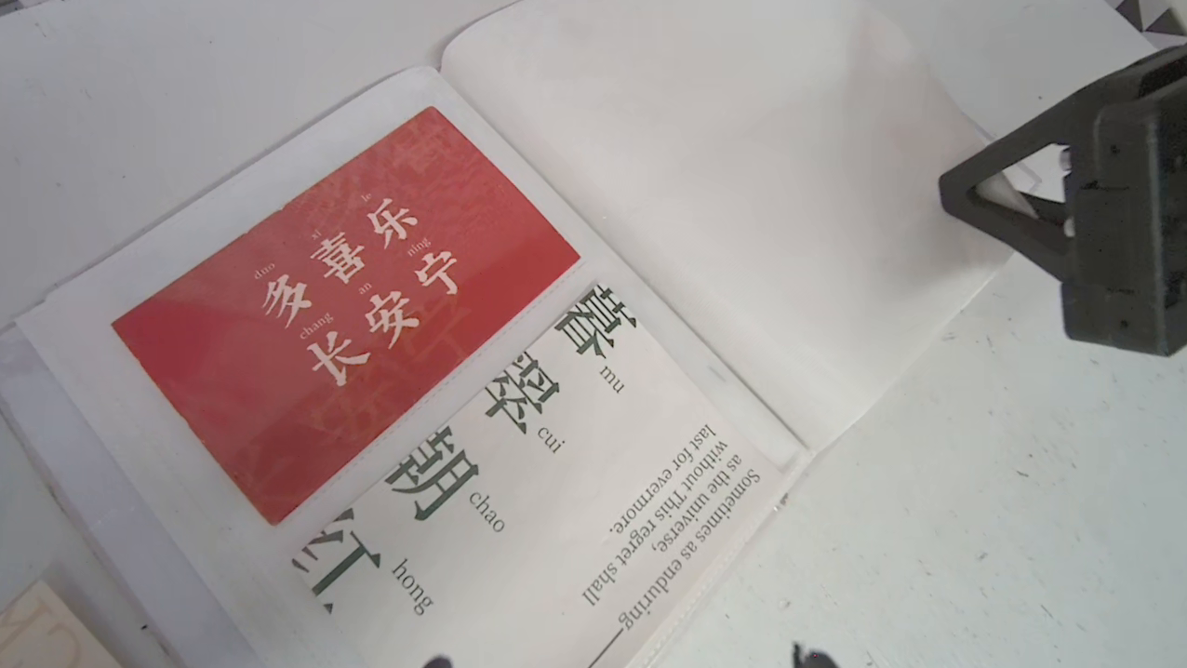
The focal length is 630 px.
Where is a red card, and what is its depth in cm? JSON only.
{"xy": [292, 346], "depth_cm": 24.8}
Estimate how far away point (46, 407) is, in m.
0.229
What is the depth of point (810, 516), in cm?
25.0
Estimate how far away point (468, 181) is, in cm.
28.7
